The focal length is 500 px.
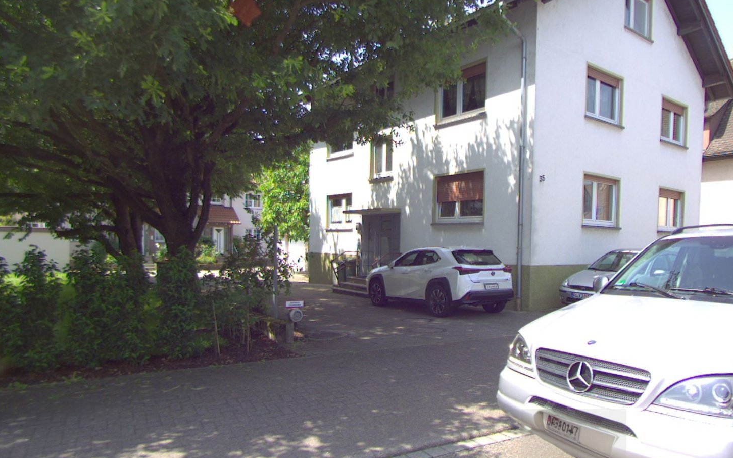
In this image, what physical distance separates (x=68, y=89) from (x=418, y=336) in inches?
210

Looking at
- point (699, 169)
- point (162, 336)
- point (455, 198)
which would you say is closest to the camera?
point (162, 336)

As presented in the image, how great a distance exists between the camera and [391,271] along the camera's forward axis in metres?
12.2

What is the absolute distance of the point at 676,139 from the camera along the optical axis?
16.7 m

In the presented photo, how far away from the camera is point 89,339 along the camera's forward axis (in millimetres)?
5727

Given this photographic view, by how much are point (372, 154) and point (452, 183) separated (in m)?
4.09

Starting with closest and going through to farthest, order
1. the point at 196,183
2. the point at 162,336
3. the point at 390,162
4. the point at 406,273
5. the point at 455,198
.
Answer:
the point at 162,336 < the point at 196,183 < the point at 406,273 < the point at 455,198 < the point at 390,162

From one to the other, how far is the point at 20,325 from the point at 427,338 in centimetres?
506

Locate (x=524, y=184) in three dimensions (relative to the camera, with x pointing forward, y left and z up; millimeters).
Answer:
(11681, -3755, 1010)

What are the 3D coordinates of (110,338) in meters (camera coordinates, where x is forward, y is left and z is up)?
(5.85, 2.95, -1.22)

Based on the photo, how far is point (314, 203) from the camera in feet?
69.6

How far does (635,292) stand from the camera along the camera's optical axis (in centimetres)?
379

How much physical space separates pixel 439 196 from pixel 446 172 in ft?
2.28

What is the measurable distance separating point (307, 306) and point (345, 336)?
14.1ft

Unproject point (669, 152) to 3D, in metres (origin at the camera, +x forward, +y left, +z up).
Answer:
(15.98, -9.92, 2.41)

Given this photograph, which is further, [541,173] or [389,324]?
[541,173]

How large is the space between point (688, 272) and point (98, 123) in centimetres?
872

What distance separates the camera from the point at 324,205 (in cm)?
2068

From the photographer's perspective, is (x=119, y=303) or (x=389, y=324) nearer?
(x=119, y=303)

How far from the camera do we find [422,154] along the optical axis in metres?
14.7

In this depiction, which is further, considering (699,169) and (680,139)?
(699,169)

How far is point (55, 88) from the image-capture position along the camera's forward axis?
446cm

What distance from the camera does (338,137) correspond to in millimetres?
11554
